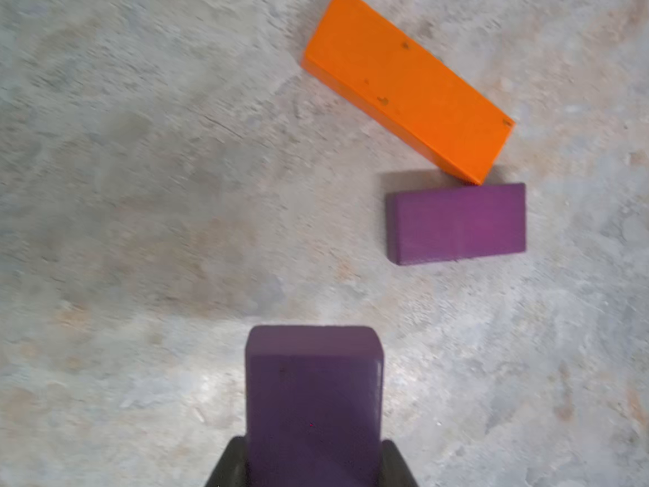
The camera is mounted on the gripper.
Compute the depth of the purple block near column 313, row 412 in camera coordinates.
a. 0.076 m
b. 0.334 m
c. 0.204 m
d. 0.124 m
a
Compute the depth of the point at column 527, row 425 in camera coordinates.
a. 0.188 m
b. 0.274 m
a
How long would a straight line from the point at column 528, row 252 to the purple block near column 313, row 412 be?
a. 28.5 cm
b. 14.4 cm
b
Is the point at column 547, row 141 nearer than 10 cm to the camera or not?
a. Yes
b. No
b
